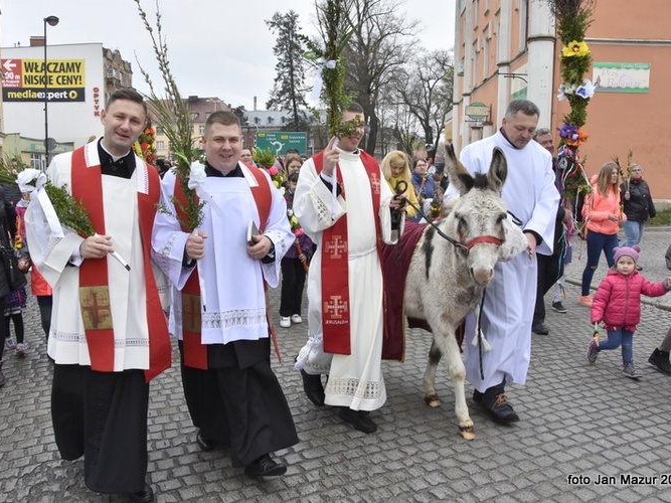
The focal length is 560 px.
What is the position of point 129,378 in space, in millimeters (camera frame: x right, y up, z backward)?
(-1168, -721, -3153)

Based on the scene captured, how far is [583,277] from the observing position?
26.7 feet

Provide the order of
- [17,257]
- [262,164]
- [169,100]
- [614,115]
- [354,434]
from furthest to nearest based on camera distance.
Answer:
[614,115] → [262,164] → [17,257] → [354,434] → [169,100]

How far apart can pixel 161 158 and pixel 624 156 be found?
632 inches

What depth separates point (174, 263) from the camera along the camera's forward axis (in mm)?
3230

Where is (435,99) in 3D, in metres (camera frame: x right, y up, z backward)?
(8.95, 13.70, -50.17)

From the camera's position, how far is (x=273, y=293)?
9230 millimetres

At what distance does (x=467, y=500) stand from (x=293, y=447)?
1.25 metres

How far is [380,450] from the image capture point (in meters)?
3.83

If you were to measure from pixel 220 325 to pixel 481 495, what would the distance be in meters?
1.82

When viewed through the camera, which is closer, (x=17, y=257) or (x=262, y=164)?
(x=17, y=257)

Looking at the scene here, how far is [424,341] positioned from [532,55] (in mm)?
13711

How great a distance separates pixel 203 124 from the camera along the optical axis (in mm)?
3471

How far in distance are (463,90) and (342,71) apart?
1192 inches

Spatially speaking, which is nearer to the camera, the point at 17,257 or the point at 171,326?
the point at 171,326

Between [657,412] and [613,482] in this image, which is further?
[657,412]

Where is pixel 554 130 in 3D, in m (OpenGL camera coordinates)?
(6.91, 3.82, -17.61)

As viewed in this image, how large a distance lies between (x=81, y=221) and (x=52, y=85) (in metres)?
57.5

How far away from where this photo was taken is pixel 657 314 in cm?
766

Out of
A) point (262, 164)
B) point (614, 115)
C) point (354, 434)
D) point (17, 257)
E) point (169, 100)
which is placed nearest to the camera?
point (169, 100)

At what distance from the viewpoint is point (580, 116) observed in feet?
21.4

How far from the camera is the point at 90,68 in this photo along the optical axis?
52.5m

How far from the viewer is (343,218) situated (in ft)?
13.3
